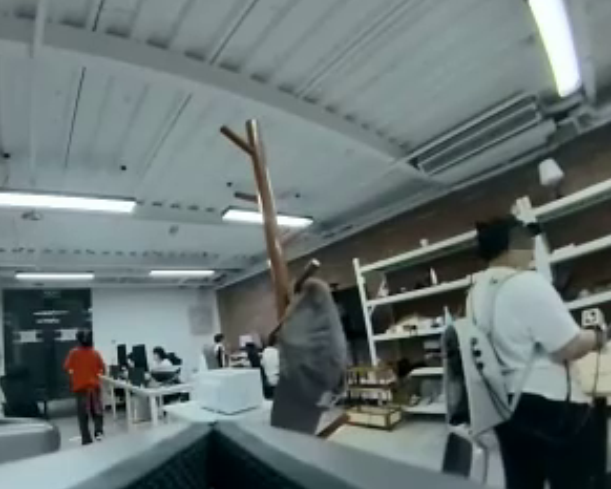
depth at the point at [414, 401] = 332.4cm
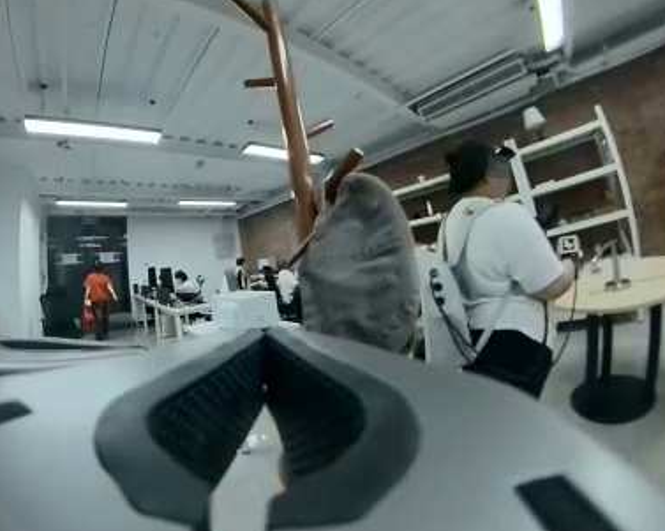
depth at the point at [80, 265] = 324.7cm
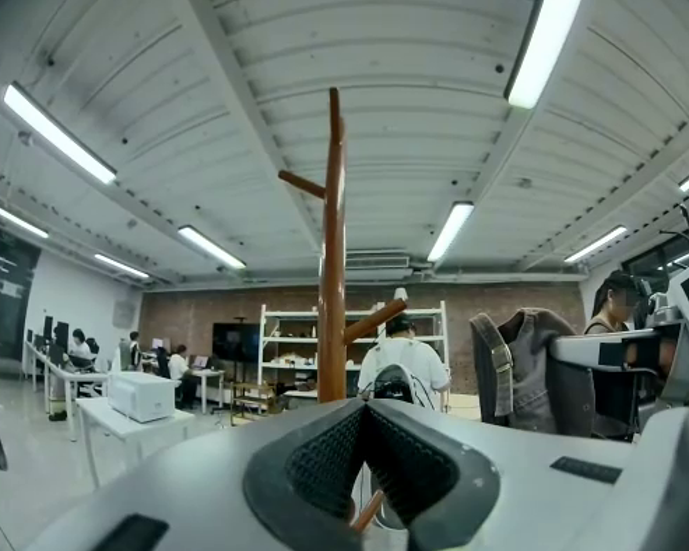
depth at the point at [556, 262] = 301.9cm
